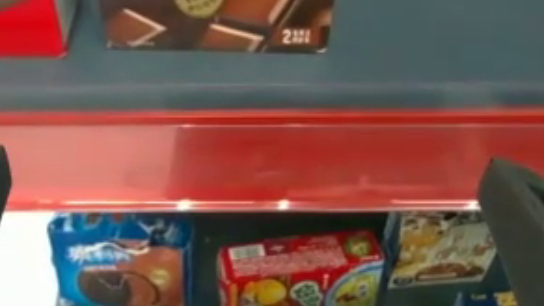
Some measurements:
1. Find the distance between the surface at (112,189) and the camera.
1) 472 millimeters 2) 236 millimeters 3) 1883 millimeters 4) 943 millimeters
2
2. Which of these is closer to the viewer: the surface at (420,176) or the surface at (285,239)?
1) the surface at (420,176) 2) the surface at (285,239)
1
3. How far is the surface at (285,239) from the surface at (205,27)?
1) 379 millimeters 2) 582 millimeters
1
4. Distance of the surface at (420,176) relative to the surface at (177,277)?
1) 397 millimeters 2) 753 millimeters
1
